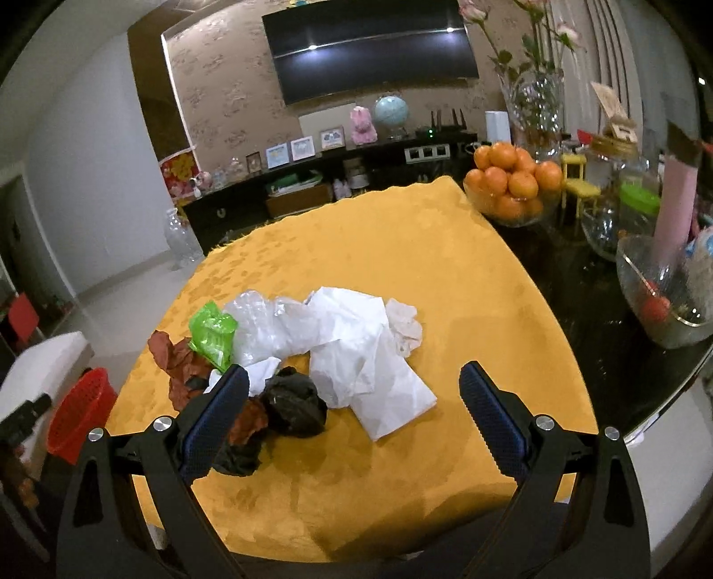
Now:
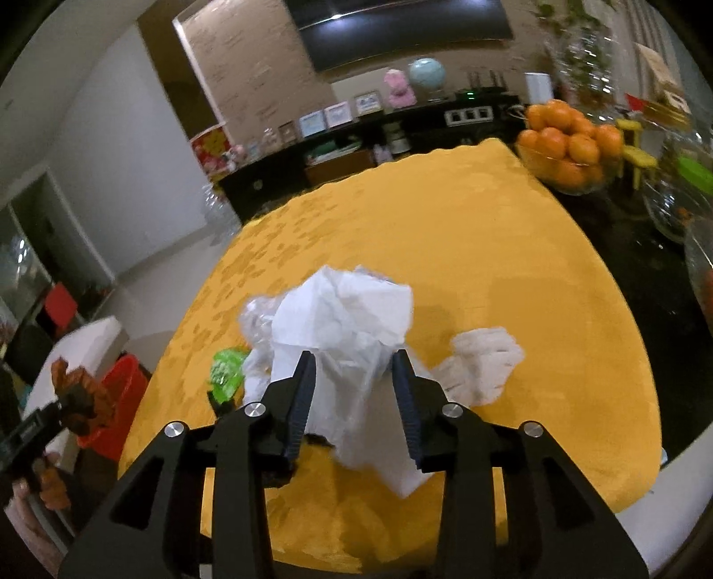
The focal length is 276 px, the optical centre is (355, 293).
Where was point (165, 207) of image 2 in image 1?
[130, 228]
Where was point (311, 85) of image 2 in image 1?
[280, 117]
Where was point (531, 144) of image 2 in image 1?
[476, 182]
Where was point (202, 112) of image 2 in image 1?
[174, 134]
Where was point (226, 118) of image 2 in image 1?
[195, 142]
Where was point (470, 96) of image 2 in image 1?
[430, 134]
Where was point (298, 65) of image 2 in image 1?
[270, 96]
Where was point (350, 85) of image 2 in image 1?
[317, 120]
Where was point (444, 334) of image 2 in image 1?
hidden
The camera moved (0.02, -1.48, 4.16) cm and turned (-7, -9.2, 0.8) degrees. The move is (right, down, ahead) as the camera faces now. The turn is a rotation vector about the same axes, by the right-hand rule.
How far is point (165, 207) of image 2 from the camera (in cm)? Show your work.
Match in image 1: (130, 228)
Lens distortion: too large to triangulate
Depth by eye ≈ 201.4 cm
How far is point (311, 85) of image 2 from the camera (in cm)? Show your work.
Match in image 1: (280, 117)
Lens distortion: too large to triangulate
Depth by eye ≈ 134.2 cm
